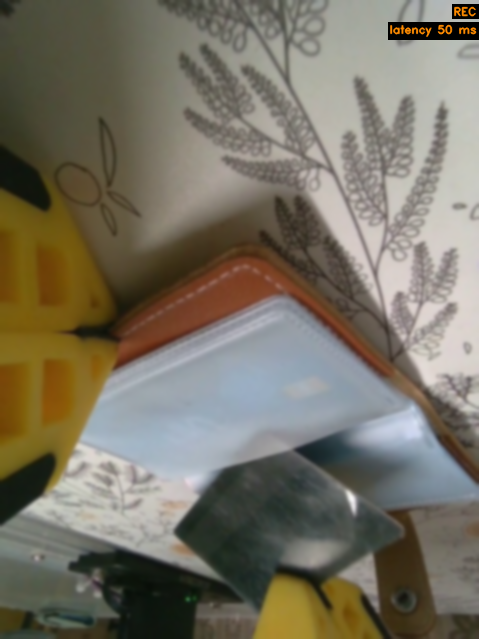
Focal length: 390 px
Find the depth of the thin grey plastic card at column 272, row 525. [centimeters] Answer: 14.2
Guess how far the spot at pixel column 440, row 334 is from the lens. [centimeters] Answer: 9.6
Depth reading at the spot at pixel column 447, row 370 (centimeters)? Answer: 10.7
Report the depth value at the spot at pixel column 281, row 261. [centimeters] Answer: 8.1
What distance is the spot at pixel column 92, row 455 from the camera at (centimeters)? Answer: 16.6
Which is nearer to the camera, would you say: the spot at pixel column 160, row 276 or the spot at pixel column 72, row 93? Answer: spot at pixel column 72, row 93
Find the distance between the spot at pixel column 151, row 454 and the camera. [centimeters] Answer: 13.4
